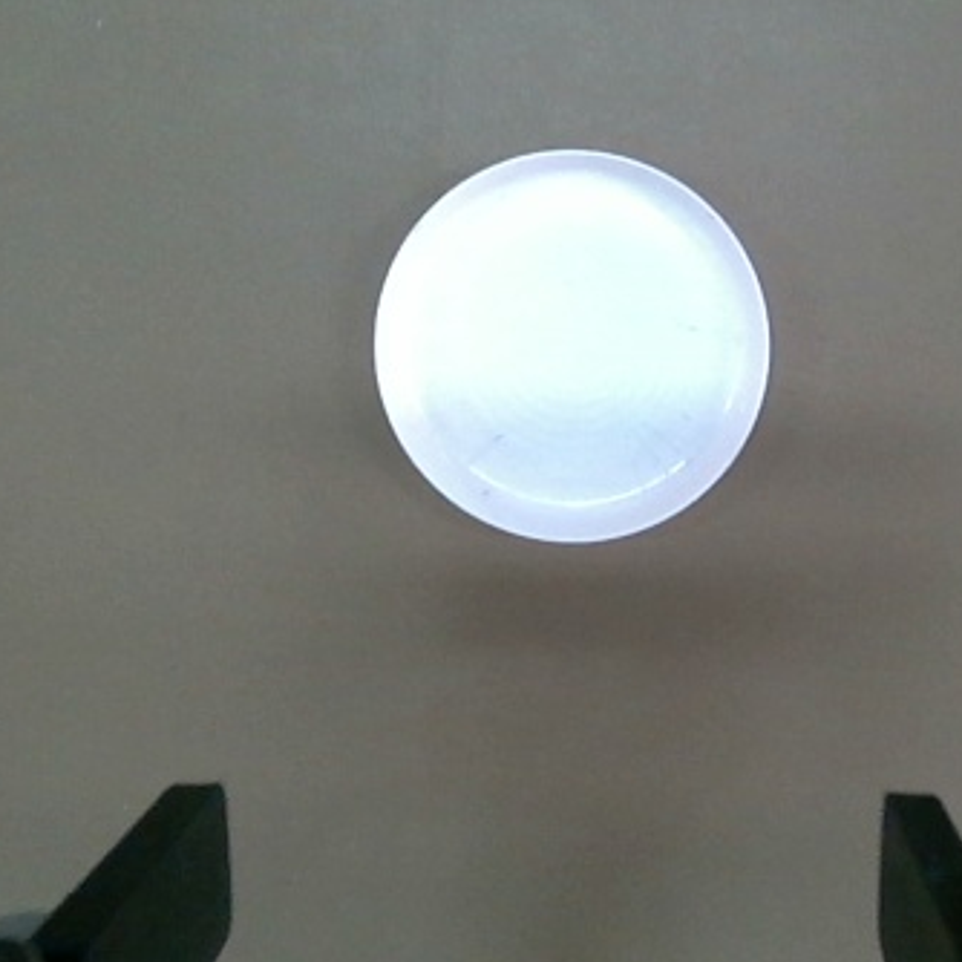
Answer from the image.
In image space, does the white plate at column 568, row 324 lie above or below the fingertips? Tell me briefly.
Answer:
The white plate at column 568, row 324 appears above the fingertips in the camera image.
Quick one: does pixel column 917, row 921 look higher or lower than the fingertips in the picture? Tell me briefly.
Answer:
Pixel column 917, row 921 is lower in the picture.
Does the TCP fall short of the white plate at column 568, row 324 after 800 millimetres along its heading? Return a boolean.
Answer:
false
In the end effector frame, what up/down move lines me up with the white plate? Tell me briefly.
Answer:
Target offset 59 millimetres up.
